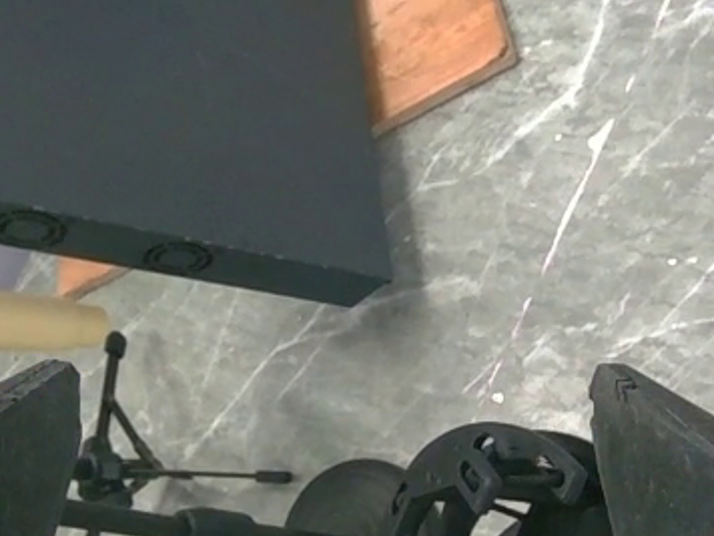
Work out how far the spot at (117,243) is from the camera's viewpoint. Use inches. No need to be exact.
18
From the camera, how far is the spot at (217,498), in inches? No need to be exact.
23
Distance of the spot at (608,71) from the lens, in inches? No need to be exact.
21
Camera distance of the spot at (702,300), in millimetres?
447
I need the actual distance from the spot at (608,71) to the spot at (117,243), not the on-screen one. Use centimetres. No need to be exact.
30
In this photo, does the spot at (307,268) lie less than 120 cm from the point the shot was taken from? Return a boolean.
True
